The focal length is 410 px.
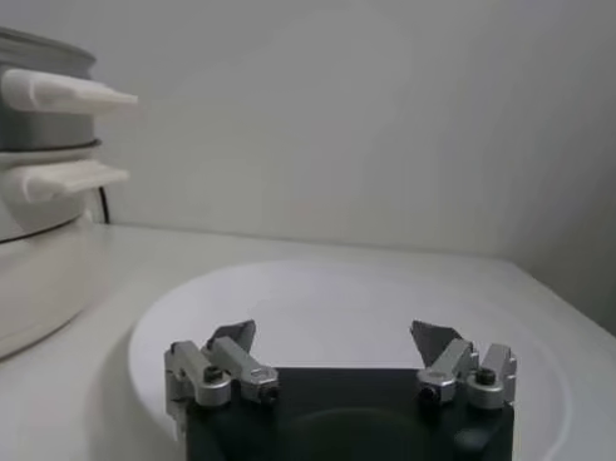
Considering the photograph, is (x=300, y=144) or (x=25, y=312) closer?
(x=25, y=312)

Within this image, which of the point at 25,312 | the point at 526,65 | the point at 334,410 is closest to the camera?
the point at 334,410

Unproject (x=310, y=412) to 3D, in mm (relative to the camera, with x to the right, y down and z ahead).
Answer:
(1, 60, 134)

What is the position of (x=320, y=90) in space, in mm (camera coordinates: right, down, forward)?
(18, -200, 588)

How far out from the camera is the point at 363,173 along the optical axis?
618 mm

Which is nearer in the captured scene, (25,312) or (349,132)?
(25,312)

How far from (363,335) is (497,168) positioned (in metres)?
0.385

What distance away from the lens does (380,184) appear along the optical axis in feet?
2.043

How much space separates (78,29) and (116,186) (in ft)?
0.731

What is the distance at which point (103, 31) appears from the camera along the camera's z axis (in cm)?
57.9

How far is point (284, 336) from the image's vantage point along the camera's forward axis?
0.358m

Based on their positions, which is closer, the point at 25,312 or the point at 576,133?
the point at 25,312

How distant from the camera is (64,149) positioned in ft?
1.010

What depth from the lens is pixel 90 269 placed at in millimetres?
379

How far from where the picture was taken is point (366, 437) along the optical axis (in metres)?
0.123

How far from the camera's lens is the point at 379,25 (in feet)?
1.845

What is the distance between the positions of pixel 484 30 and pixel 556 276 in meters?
0.400

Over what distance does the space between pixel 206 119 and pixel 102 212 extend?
0.223 metres

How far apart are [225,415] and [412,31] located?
22.45 inches

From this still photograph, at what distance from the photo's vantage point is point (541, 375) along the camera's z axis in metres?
0.295

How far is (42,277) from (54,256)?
0.019 m

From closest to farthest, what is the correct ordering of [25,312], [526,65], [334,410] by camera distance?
[334,410] → [25,312] → [526,65]

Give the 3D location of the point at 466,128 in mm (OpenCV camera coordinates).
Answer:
(232, -150, 597)
